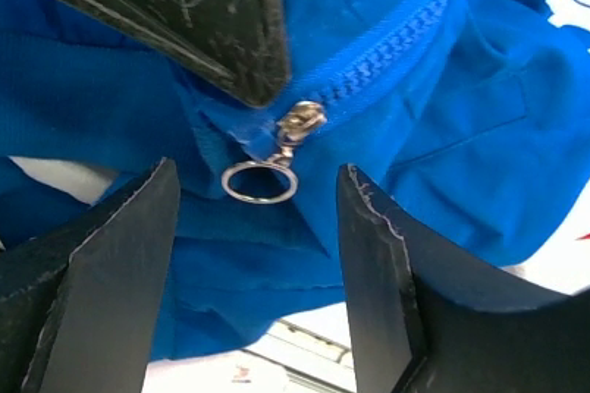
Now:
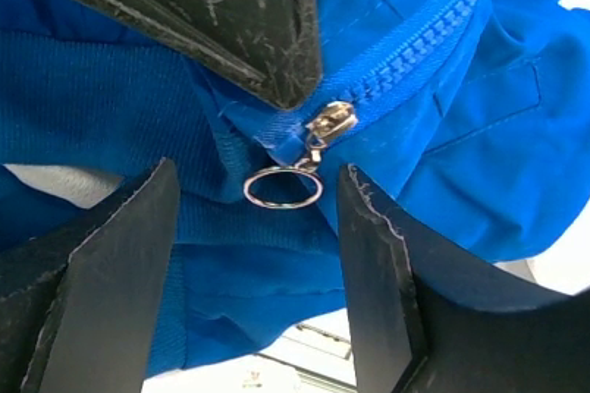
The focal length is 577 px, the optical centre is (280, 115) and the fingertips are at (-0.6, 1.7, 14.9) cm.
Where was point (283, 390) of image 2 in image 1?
[273, 389]
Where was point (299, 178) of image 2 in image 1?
[273, 174]
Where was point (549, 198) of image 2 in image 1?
[531, 208]
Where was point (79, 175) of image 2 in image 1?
[80, 169]
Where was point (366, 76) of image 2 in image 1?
[333, 79]
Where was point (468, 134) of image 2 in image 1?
[456, 143]
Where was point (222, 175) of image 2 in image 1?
[207, 170]
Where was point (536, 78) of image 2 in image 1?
[522, 91]
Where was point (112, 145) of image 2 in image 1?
[110, 142]
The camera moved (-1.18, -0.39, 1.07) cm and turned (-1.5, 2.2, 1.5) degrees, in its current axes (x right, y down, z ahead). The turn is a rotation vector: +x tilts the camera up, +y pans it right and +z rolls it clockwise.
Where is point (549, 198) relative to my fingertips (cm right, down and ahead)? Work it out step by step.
Same point in image 1: (531, 208)
Lens distortion: small
Without the rotation = (531, 208) rotated by (1.5, -2.2, -1.5) degrees = (506, 185)
Parallax in x = 506 − 549 = -43 px
Pixels from centre = 506 − 280 = 226 px
Depth = (focal length × move right − pixels from centre × move ahead) ÷ parallax = (577 × (-1.18) − 226 × 1.07) ÷ (-43) = (-680.86 − 241.82) ÷ (-43) = -922.68 ÷ (-43) = 21.5 cm
Right of the camera = (x − centre x) × depth ÷ focal length = (549 − 280) × 21.5 ÷ 577 = 10.0 cm
Down from the camera = (y − centre y) × depth ÷ focal length = (198 − 115) × 21.5 ÷ 577 = 3.1 cm
From the fingertips = (right, down, depth) − fingertips = (10.0, 3.1, 21.5) − (-0.6, 1.7, 14.9) = (10.6, 1.4, 6.6) cm
Between the fingers? no
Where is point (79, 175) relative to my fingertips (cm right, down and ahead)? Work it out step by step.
Same point in image 1: (80, 169)
Lens distortion: small
Without the rotation = (80, 169) rotated by (1.5, -2.2, -1.5) degrees = (57, 160)
Parallax in x = 57 − 79 = -22 px
Pixels from centre = 57 − 280 = -223 px
Depth = (focal length × move right − pixels from centre × move ahead) ÷ parallax = (577 × (-1.18) − (-223) × 1.07) ÷ (-22) = (-680.86 − (-238.61)) ÷ (-22) = -442.25 ÷ (-22) = 20.1 cm
Right of the camera = (x − centre x) × depth ÷ focal length = (79 − 280) × 20.1 ÷ 577 = -7.0 cm
Down from the camera = (y − centre y) × depth ÷ focal length = (175 − 115) × 20.1 ÷ 577 = 2.1 cm
From the fingertips = (right, down, depth) − fingertips = (-7.0, 2.1, 20.1) − (-0.6, 1.7, 14.9) = (-6.4, 0.4, 5.2) cm
Between the fingers? no
